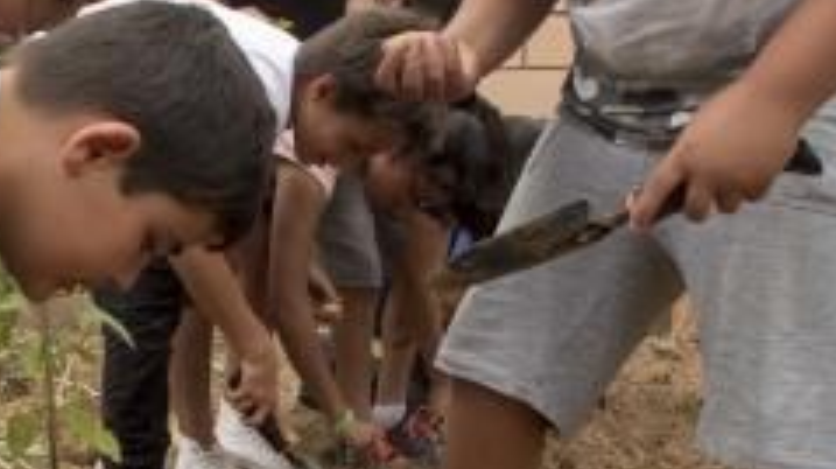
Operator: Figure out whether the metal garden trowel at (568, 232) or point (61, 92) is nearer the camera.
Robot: Point (61, 92), by the look of it.
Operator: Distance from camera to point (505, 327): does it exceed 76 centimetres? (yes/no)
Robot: yes
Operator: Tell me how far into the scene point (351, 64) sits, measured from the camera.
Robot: Looks like 221.1 centimetres.
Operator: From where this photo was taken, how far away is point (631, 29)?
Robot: Estimated at 153.2 centimetres.
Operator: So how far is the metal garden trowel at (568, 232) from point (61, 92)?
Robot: Estimated: 47.2 centimetres.
